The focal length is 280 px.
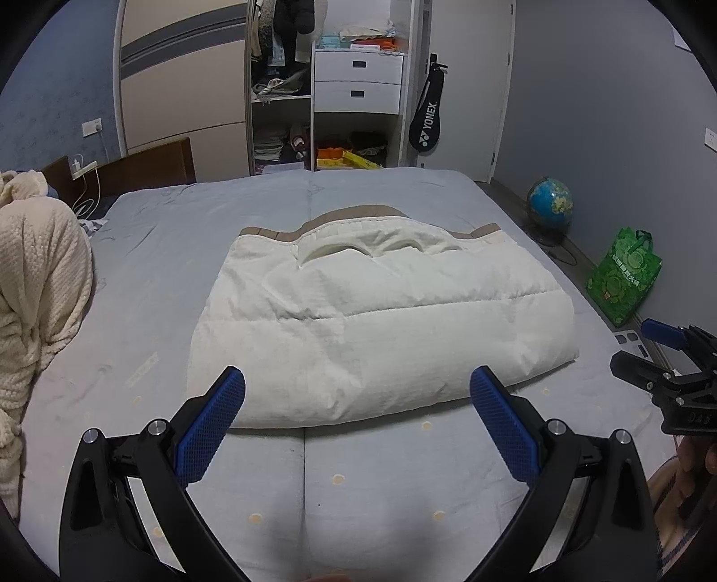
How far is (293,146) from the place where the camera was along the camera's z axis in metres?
1.610

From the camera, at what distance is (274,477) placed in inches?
9.57

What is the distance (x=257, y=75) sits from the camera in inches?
45.22

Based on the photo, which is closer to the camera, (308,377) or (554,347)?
(308,377)

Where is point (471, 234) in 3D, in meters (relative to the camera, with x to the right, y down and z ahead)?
(0.216, -0.113, 0.492)

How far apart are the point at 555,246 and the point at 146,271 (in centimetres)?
193.4

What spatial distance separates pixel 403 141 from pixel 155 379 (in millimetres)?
1564

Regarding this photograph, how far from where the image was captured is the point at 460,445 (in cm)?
27.7

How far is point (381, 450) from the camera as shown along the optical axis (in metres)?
0.276

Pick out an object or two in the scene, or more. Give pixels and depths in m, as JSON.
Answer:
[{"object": "white padded jacket", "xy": [377, 323], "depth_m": 0.284}, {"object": "grey-blue bed", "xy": [179, 233], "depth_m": 0.636}]

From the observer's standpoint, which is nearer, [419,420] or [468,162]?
[419,420]

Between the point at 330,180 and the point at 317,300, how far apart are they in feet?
2.349

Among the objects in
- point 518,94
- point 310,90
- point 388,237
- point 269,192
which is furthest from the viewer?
point 518,94

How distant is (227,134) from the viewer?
1228 mm

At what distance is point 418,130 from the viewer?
1735mm

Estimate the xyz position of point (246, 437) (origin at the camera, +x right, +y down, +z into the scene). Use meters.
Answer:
(-0.132, 0.169, 0.275)

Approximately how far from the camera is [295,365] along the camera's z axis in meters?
0.267

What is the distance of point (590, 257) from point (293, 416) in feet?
5.848
